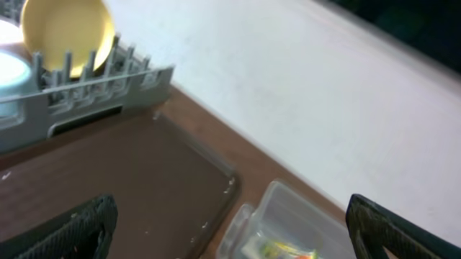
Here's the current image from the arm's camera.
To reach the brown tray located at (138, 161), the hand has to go left.
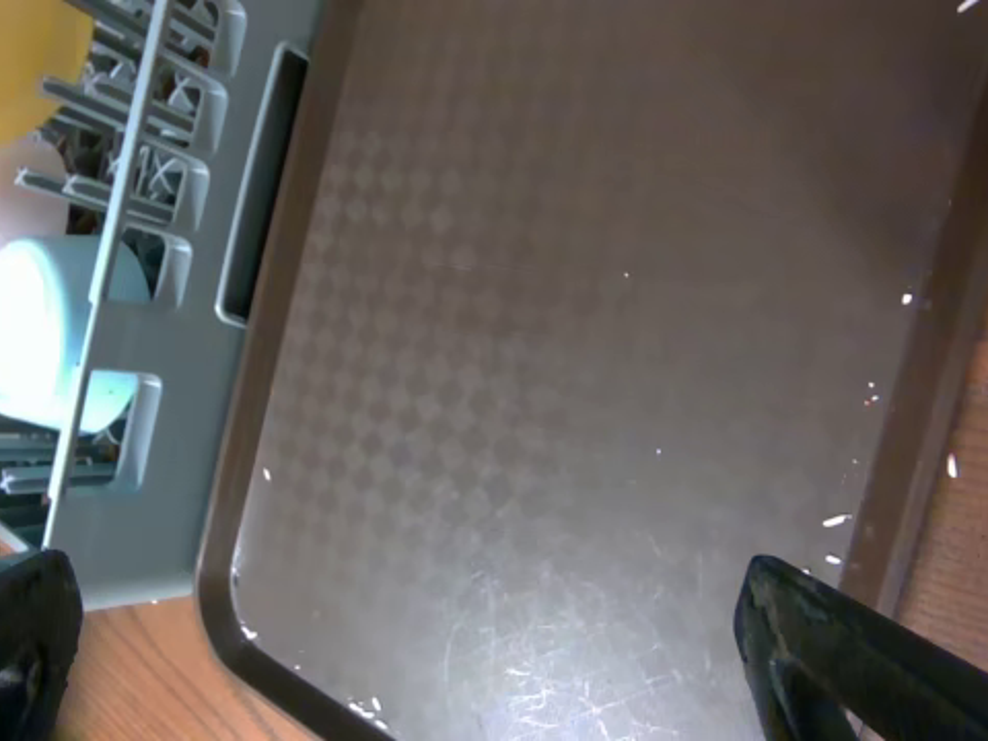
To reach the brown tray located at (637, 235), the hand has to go right.
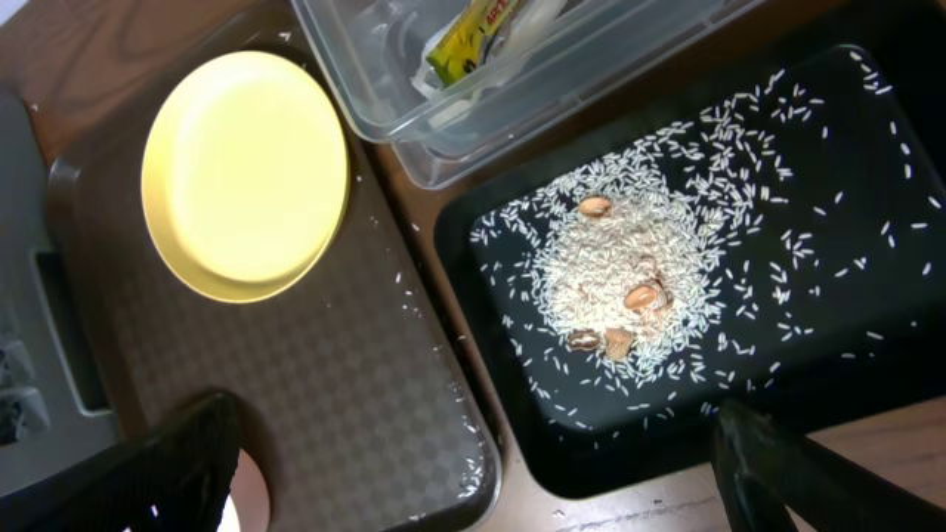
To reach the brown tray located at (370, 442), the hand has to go left.
